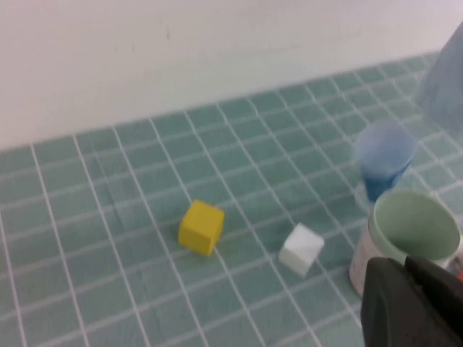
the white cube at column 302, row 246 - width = 3 cm
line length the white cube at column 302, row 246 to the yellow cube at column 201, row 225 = 11 cm
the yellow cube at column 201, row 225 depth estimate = 44 cm
